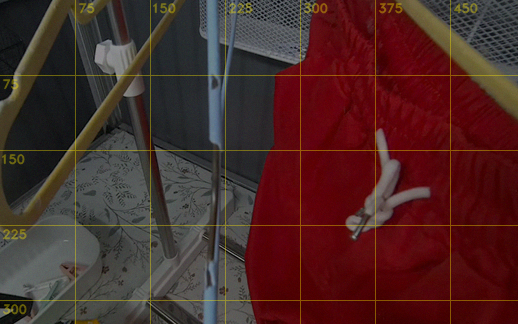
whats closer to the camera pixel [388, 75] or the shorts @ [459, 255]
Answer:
the shorts @ [459, 255]
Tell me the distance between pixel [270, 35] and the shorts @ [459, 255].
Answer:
38.2 centimeters
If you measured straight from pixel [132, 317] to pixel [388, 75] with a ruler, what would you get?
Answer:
47.2 centimeters
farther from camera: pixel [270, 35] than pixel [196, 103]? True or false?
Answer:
false
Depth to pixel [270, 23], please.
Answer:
45.7 centimeters
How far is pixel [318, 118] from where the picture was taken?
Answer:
28.2 centimeters
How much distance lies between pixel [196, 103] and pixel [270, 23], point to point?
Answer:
33.5 centimeters
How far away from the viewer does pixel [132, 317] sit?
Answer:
46.4 centimeters
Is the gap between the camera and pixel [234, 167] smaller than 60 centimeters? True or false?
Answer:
false
